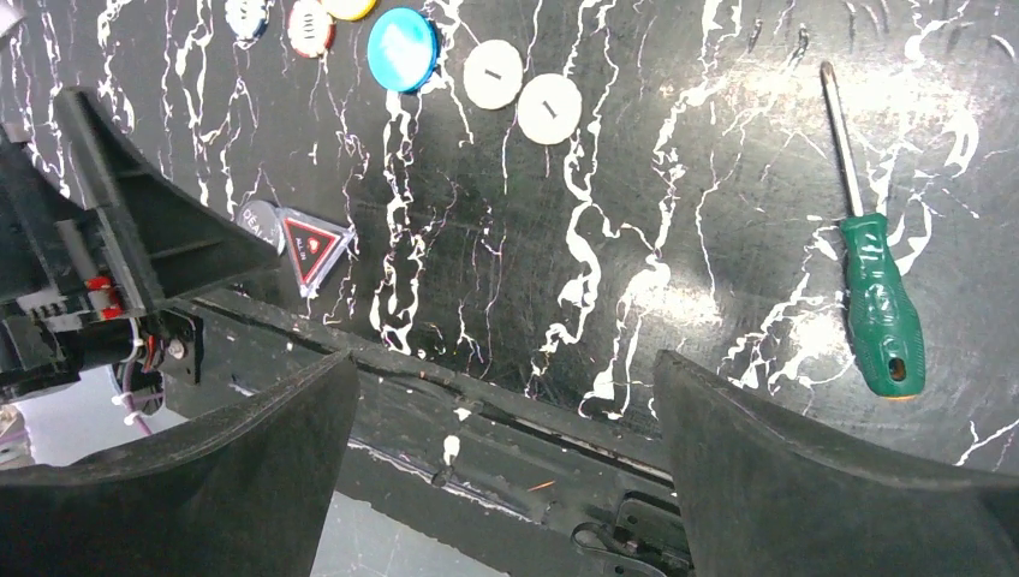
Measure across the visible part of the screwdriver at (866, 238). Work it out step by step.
Actual span ≈ 15.9 cm
Edge pixels: (832, 65), (899, 400)
Span in the image = √((899 − 832)² + (400 − 65)²) = 342 px
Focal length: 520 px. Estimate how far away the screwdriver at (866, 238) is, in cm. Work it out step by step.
Depth = focal length × actual span / span in the image = 520 × 15.9 / 342 = 24.2 cm
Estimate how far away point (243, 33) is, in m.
0.390
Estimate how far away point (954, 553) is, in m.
0.052
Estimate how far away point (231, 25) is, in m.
0.394
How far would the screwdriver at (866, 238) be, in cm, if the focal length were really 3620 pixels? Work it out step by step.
Depth = focal length × actual span / span in the image = 3620 × 15.9 / 342 = 168.3 cm
